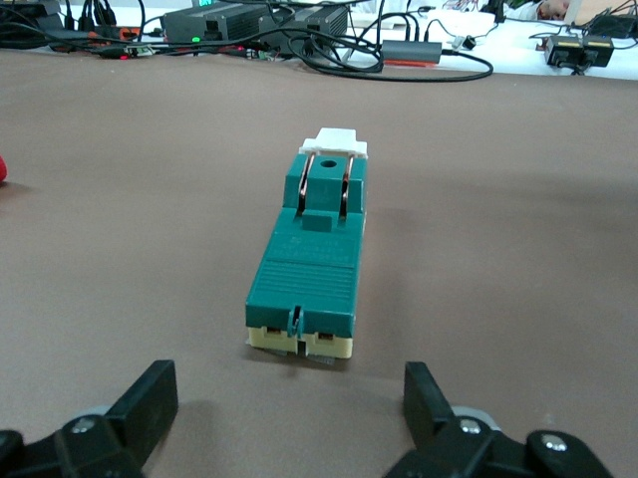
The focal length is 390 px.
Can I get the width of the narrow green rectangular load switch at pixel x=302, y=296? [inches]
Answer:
1.7 inches
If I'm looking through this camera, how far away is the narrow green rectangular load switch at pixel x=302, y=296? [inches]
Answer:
6.1 inches
